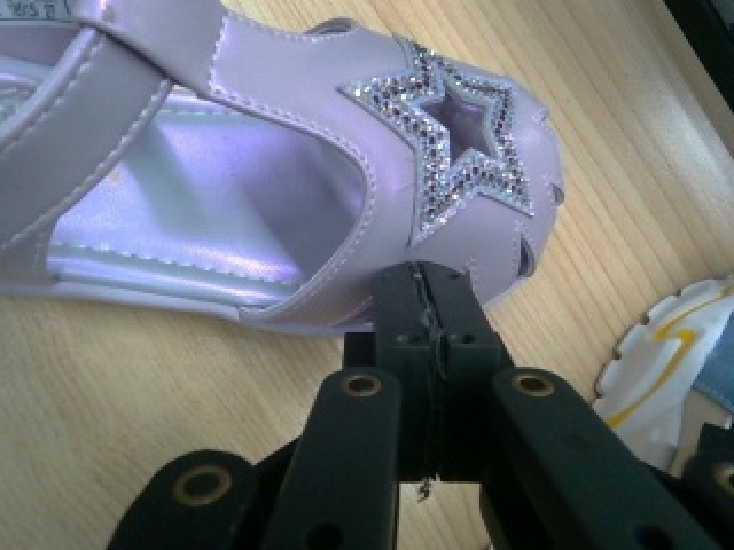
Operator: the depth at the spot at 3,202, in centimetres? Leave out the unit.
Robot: 8.5
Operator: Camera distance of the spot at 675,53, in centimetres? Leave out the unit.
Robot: 20.1
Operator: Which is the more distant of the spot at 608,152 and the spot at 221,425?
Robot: spot at 608,152
